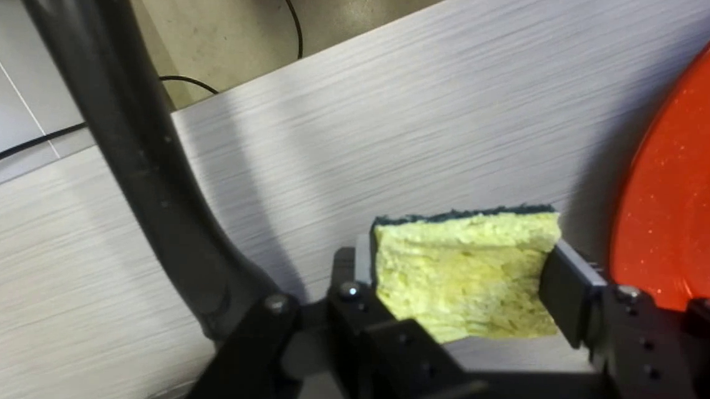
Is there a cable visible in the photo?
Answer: Yes, a thin dark cable can be seen near the top left.
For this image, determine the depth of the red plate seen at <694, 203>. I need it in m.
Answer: 0.216 metres.
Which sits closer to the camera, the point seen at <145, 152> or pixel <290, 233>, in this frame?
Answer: The point seen at <145, 152>.
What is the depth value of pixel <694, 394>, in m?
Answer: 0.080 metres.
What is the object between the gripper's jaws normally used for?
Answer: Scrubbing and washing dishes
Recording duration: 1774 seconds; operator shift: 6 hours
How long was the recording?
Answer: The recording lasted 1774 seconds.
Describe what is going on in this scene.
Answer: A black gripper has its jaws on either side of a yellow sponge with a dark scouring layer, over a brushed, silvery surface. A shiny red, rounded object is partly in view on the right, and a thick black bar or handle crosses the left side. Beyond the edge of the surface there is a floor with a dark cable.
